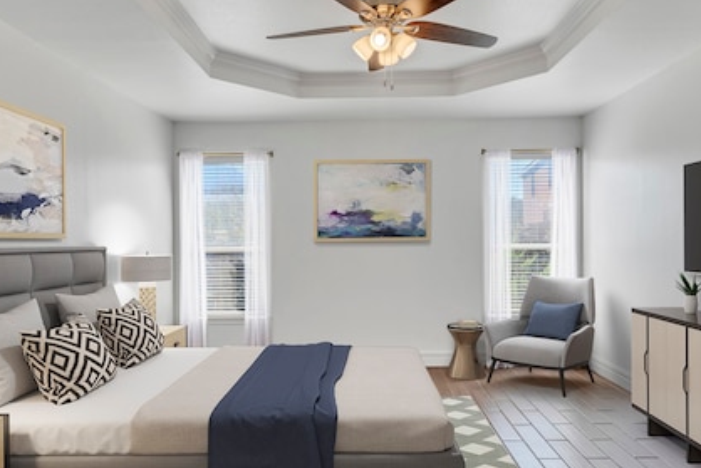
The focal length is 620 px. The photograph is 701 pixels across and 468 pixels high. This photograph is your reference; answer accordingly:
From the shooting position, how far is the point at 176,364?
12.6 feet

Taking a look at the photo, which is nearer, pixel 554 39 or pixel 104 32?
pixel 104 32

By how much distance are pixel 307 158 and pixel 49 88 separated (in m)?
2.80

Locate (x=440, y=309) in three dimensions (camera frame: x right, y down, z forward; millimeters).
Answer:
(933, 787, 6406)

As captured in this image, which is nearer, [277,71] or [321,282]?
[277,71]

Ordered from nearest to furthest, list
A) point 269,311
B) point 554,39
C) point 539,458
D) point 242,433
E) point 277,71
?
1. point 242,433
2. point 539,458
3. point 554,39
4. point 277,71
5. point 269,311

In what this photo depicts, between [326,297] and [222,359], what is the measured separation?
2.57 m

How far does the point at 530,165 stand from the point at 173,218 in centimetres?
375

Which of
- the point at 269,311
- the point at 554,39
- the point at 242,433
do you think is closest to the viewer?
the point at 242,433

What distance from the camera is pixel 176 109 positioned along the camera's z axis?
5947 mm

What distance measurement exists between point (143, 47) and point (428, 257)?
11.4 ft

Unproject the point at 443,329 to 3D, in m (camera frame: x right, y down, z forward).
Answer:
(0.97, 0.99, 6.39)

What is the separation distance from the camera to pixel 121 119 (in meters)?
5.28

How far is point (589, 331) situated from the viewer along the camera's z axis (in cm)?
531

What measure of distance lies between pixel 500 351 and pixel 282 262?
2376 mm

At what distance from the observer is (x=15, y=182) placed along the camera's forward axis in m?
3.72

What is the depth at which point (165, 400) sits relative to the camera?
9.60 ft

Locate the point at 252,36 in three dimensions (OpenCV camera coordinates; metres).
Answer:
(-0.70, -1.40, 4.50)

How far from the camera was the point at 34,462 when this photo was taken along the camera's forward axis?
8.76ft

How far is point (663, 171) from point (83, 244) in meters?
4.40

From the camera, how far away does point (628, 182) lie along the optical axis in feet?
17.8

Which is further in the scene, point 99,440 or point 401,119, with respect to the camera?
point 401,119

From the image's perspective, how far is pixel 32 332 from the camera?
3143 millimetres
